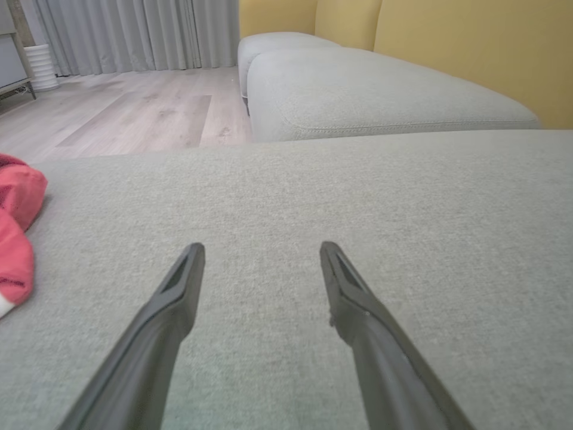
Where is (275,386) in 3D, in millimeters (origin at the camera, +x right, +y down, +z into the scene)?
(-5, 75, 123)

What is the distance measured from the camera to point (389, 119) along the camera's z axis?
22.34 inches

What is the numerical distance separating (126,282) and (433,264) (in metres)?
0.184

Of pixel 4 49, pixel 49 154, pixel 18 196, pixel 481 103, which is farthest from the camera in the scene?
pixel 4 49

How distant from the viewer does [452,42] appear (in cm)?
94.9

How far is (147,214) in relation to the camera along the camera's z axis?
0.729ft

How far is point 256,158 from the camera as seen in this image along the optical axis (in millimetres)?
317

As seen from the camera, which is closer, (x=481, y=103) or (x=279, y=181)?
(x=279, y=181)

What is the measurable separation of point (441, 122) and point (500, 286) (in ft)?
1.613

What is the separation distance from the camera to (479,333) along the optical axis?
0.477ft

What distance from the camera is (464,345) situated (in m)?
0.140

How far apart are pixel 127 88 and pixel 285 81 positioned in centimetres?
227.0

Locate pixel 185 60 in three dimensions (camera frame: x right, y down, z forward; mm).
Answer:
(-1112, -1716, 3197)

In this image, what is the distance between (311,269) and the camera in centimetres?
17.5

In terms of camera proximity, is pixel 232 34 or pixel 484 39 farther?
pixel 232 34

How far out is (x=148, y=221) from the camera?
214 millimetres

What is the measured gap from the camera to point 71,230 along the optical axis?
207 mm

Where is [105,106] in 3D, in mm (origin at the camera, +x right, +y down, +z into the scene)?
(-1275, -775, 1977)

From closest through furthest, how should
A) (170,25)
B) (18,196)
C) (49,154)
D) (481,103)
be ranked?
(18,196)
(481,103)
(49,154)
(170,25)

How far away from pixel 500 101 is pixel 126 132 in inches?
62.33

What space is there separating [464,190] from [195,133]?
1.439 metres

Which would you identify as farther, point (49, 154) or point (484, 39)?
point (49, 154)

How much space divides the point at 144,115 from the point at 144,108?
18.2 centimetres
